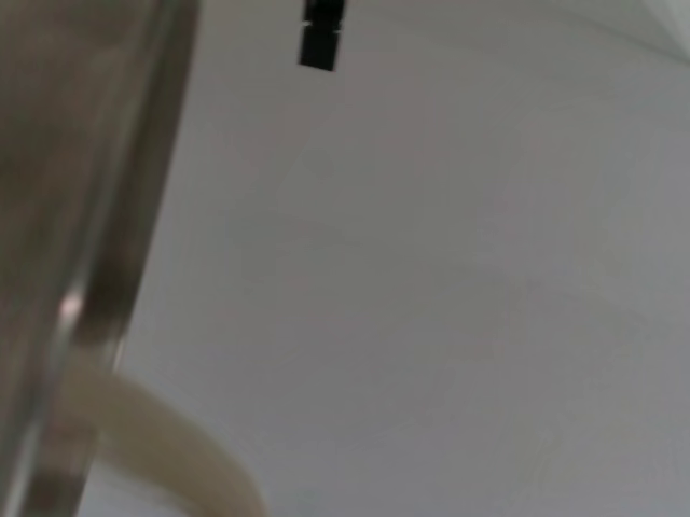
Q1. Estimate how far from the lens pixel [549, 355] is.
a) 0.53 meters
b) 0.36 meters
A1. a) 0.53 meters

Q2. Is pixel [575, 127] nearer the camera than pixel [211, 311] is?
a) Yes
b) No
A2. b) No

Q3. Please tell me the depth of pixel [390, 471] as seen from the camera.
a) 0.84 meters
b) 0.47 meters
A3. b) 0.47 meters

